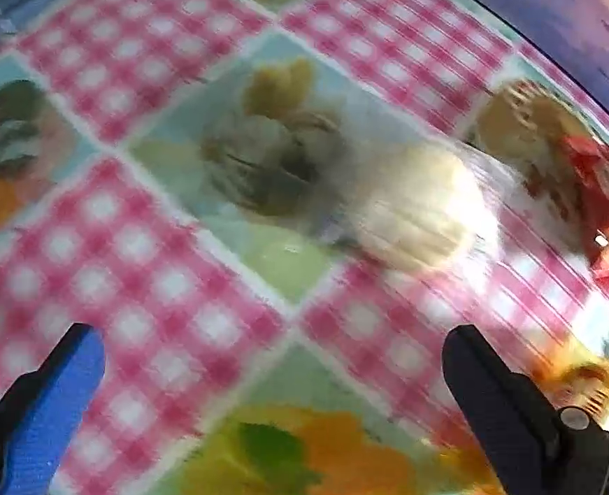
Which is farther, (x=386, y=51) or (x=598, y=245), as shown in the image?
(x=386, y=51)

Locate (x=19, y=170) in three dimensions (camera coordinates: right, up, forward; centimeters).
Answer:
(-14.8, 3.7, 18.5)

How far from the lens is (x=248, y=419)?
16.8 centimetres

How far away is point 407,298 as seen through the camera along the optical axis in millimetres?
194

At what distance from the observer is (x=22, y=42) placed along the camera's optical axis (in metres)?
0.210

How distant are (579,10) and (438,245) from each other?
0.740 feet

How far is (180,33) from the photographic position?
224mm

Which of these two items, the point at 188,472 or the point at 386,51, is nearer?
the point at 188,472

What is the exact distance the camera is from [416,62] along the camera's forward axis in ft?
0.789

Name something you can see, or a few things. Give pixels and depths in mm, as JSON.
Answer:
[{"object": "checked tablecloth", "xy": [133, 261], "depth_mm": 182}, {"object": "red snack packet", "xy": [598, 184], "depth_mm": 192}]

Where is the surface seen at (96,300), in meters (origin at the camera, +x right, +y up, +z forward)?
(-0.092, -0.025, 0.173)

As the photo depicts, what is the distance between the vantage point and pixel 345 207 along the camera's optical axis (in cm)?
16.8

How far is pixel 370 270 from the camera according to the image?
19.6cm

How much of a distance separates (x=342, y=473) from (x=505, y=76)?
0.255m

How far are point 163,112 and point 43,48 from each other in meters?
0.104

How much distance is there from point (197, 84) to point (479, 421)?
205 millimetres

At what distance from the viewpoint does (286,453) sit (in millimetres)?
166

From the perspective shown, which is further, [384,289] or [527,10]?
[527,10]
